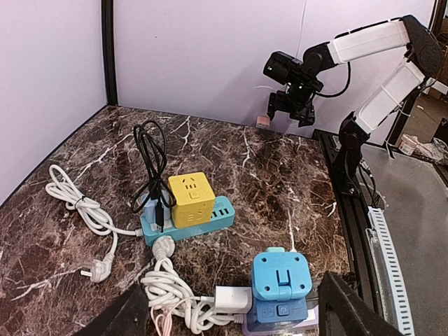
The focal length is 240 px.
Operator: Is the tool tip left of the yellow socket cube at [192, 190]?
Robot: Nope.
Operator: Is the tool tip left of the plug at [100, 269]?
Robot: Nope.
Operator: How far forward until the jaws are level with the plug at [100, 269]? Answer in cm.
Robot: 14.6 cm along the approach axis.
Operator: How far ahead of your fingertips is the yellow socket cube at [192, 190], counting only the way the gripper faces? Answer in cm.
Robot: That'd be 24.4 cm.
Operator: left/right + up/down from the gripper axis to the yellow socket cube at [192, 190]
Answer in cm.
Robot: Move the gripper 4.2 cm left and 8.4 cm down.
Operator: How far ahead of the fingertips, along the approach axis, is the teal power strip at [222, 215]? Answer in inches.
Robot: Close to 10.8 in.
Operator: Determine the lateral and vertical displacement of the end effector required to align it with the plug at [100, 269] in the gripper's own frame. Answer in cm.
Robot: The alignment correction needed for the plug at [100, 269] in gripper coordinates is 17.0 cm left and 16.1 cm down.
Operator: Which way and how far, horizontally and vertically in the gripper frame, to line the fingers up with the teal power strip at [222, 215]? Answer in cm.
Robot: Aligning the claw with the teal power strip at [222, 215] in the gripper's frame takes 0.4 cm right and 14.9 cm down.
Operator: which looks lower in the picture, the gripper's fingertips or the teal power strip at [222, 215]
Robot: The gripper's fingertips are lower in the picture.
